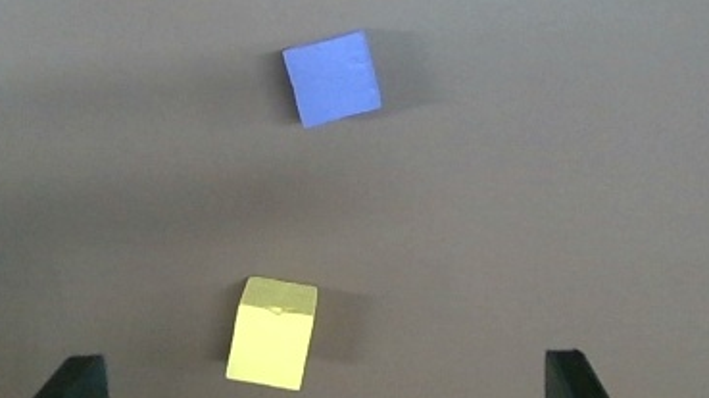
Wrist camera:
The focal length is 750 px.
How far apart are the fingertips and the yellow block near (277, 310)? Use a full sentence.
The yellow block near (277, 310) sits 425 mm from the gripper's fingertips.
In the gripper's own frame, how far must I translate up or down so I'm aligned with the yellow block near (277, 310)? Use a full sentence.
The up/down move of the end effector in its own frame that lines it up with the yellow block near (277, 310) is 153 mm down.
